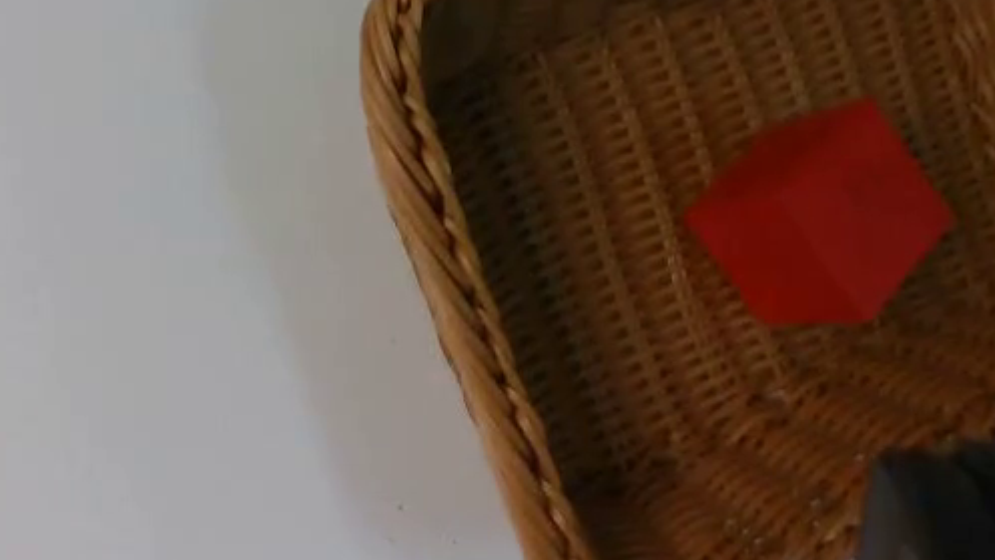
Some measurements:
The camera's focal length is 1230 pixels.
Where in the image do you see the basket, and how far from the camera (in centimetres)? (598, 259), 38.6 centimeters
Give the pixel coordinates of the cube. (823, 211)
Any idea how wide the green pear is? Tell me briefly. I don't see a green pear.
